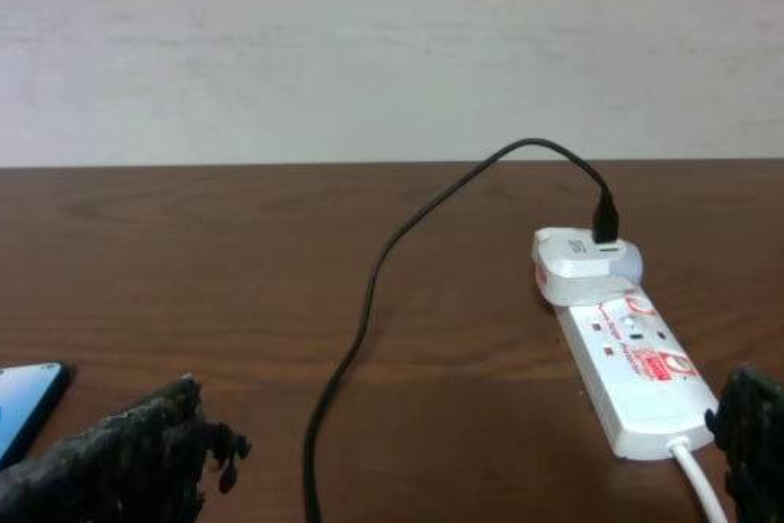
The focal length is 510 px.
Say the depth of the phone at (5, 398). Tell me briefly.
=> The range from the camera to the phone at (5, 398) is 0.298 m.
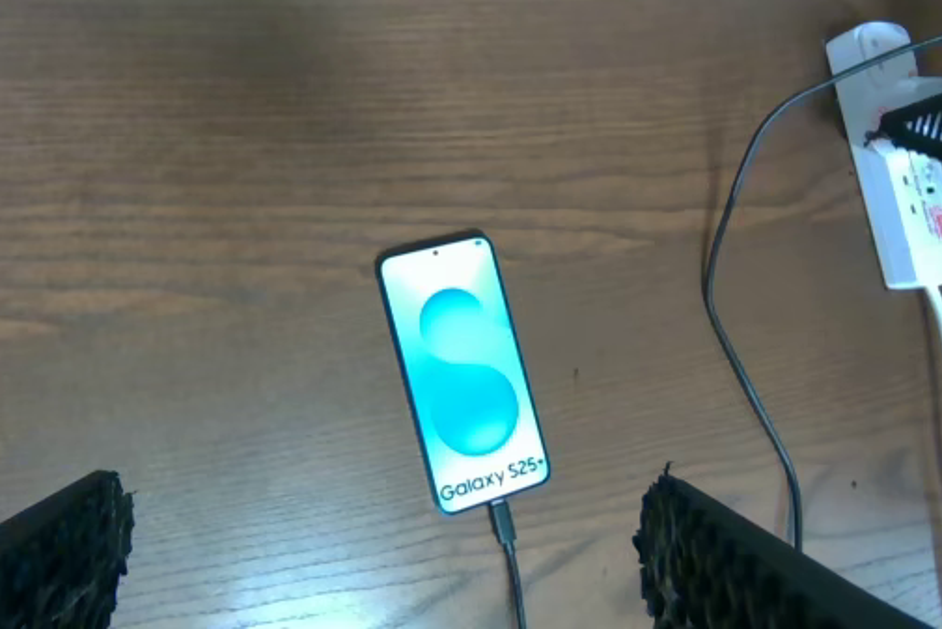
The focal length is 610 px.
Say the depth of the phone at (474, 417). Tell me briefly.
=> The range from the camera to the phone at (474, 417) is 0.365 m.
